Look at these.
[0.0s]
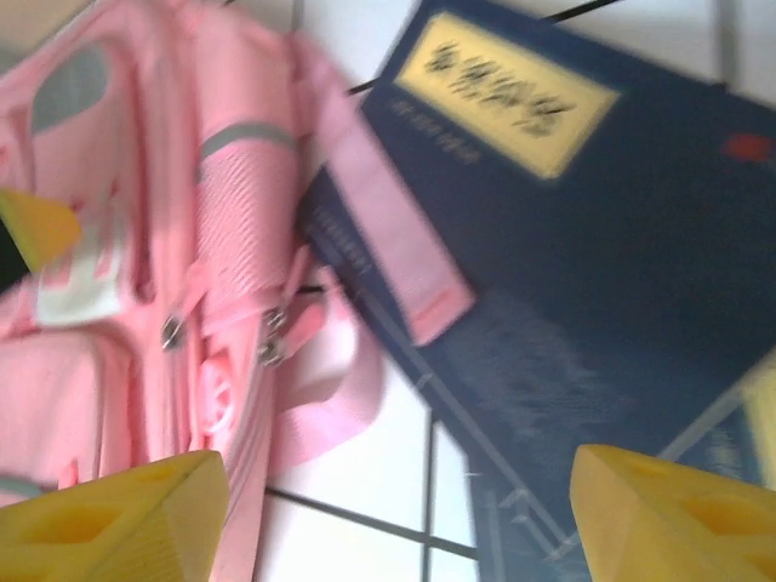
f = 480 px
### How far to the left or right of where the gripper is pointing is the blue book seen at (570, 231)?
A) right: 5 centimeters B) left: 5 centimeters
A

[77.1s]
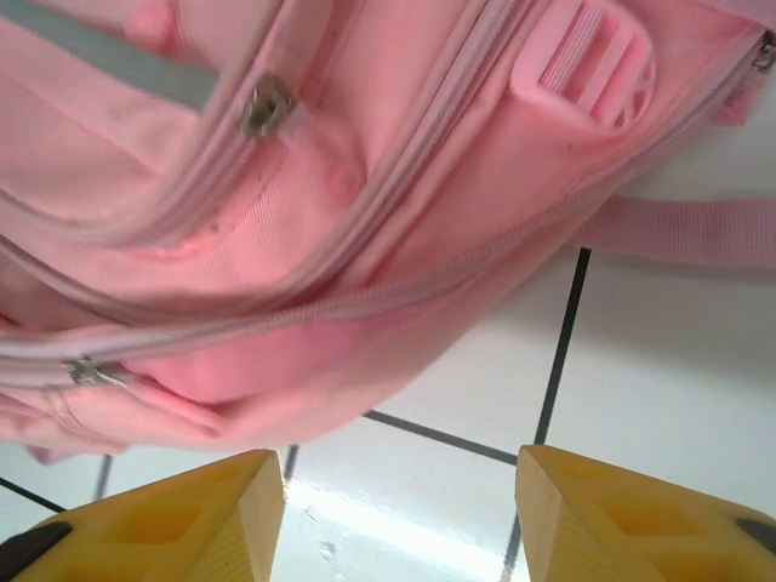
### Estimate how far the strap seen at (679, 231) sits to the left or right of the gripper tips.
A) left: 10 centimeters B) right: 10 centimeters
B

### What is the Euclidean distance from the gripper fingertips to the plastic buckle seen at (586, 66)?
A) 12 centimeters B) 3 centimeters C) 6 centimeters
A

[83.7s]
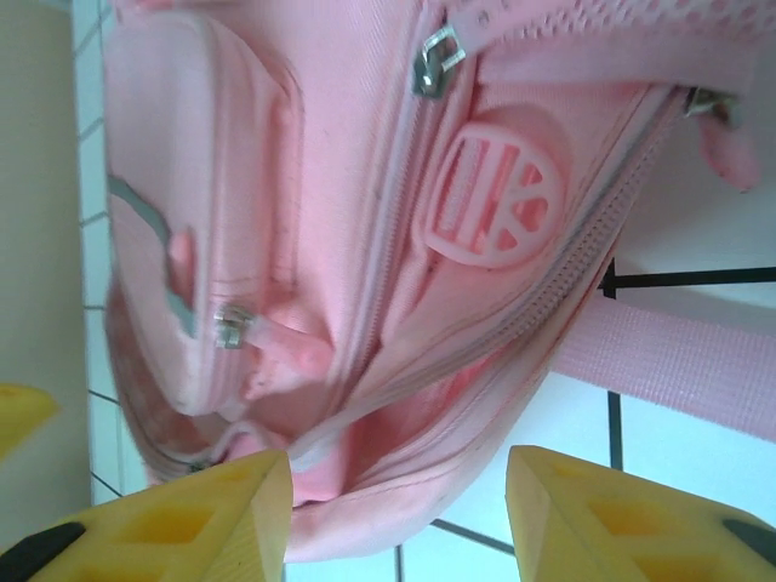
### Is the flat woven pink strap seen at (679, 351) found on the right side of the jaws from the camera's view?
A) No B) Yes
B

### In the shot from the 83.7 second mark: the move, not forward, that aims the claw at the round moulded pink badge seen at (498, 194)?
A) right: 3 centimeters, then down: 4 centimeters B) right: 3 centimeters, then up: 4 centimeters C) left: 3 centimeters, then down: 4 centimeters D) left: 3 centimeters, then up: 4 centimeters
B

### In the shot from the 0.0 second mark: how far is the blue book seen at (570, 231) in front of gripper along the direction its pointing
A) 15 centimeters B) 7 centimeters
B

